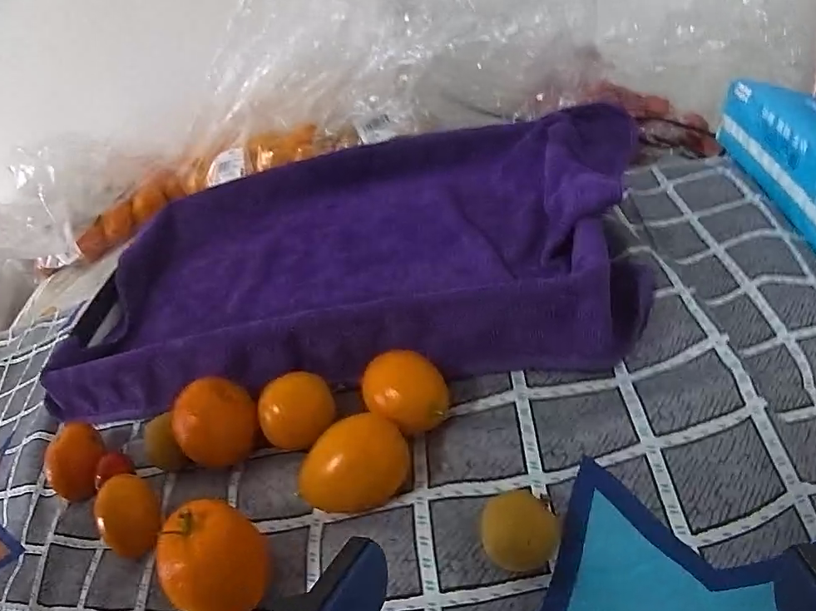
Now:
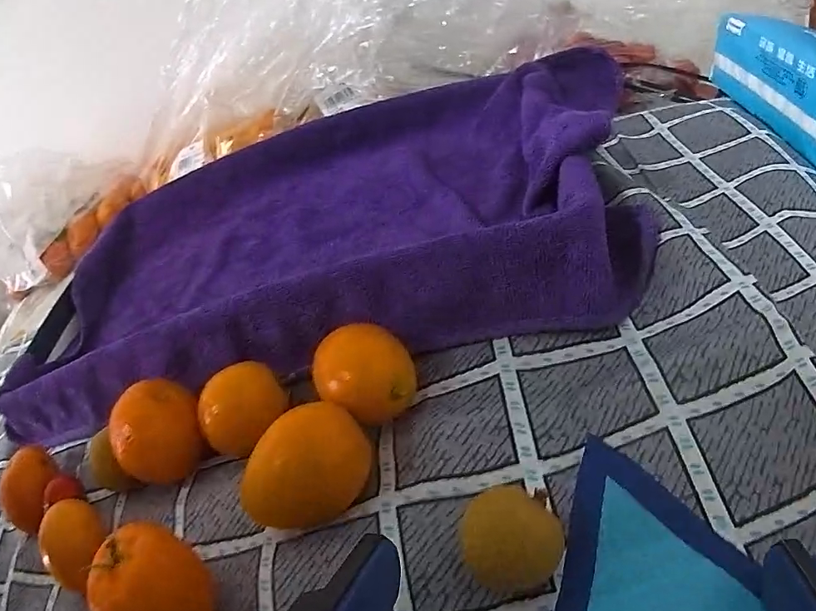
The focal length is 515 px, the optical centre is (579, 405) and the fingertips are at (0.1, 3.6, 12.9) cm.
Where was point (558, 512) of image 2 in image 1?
[556, 513]
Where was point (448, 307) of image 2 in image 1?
[476, 343]
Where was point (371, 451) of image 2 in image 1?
[408, 455]
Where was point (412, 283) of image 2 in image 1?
[447, 321]
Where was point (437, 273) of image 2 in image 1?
[468, 316]
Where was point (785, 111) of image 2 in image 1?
[778, 178]
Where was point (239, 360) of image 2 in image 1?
[295, 369]
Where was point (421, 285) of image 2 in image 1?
[454, 324]
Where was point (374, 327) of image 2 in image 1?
[416, 355]
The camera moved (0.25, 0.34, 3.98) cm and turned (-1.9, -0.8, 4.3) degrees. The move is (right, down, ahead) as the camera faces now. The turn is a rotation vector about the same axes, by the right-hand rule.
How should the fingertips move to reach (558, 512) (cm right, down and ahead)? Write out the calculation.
Match in image 1: (556, 513)
Lens distortion: too large to triangulate
Depth ~ 13.0 cm
Right of the camera = (x - centre x) * depth / focal length = (558 - 579) * 13.0 / 515 = -0.5 cm
Down from the camera = (y - centre y) * depth / focal length = (512 - 405) * 13.0 / 515 = 2.7 cm
From the fingertips = (right, down, depth) - fingertips = (-0.5, 2.7, 13.0) - (0.1, 3.6, 12.9) = (-0.6, -0.9, 0.1) cm
Between the fingers? yes
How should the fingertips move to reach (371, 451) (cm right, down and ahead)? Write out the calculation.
Match in image 1: (408, 455)
Lens distortion: too large to triangulate
Depth ~ 13.6 cm
Right of the camera ~ -5.9 cm
Down from the camera ~ 1.3 cm
From the fingertips = (right, down, depth) - fingertips = (-5.9, 1.3, 13.6) - (0.1, 3.6, 12.9) = (-6.0, -2.3, 0.7) cm
Between the fingers? no
